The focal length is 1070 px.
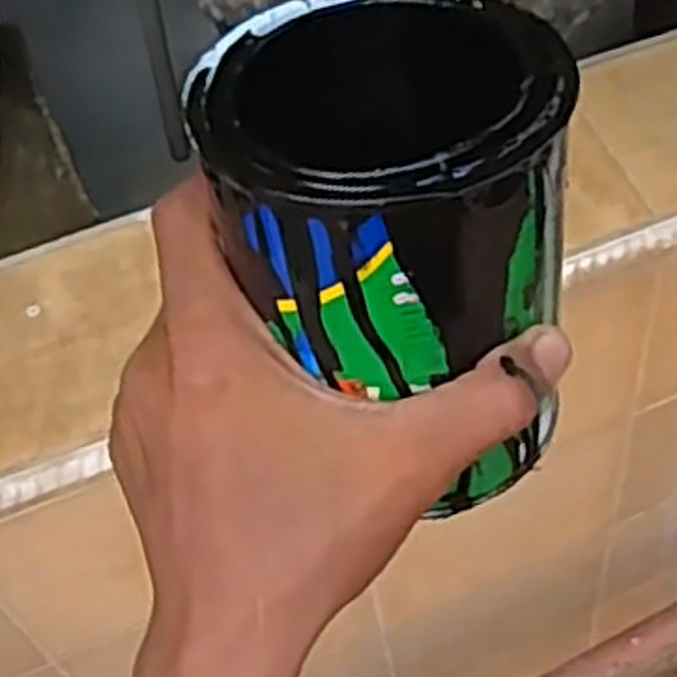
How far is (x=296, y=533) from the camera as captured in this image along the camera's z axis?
0.283 m

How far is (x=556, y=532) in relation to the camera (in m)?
0.959

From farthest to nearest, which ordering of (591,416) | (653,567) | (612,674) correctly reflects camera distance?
(653,567), (612,674), (591,416)

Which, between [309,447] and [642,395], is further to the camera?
[642,395]

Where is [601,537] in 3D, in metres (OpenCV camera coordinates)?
(0.256, 0.195, 1.016)

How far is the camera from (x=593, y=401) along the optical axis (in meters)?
0.817

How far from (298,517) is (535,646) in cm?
96.7

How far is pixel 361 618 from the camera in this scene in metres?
0.936

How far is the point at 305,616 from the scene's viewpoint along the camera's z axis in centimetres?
28.7

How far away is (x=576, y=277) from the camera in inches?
27.53

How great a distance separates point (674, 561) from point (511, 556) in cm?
28.3

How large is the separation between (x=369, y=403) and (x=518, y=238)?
60 millimetres

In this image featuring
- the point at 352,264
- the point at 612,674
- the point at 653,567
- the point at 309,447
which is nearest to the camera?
the point at 352,264

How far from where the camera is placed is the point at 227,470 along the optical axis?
288 mm

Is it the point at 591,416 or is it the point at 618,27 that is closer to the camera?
the point at 591,416

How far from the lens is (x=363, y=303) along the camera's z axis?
26.9 centimetres

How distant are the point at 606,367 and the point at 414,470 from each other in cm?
53.5

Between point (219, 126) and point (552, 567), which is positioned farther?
point (552, 567)

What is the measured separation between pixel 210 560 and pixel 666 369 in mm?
612

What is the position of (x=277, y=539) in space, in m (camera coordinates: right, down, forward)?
(-0.016, 0.054, 0.283)

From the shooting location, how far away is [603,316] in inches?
28.97

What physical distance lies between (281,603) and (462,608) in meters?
0.749

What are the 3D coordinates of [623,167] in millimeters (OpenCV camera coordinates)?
(196, -117, 726)
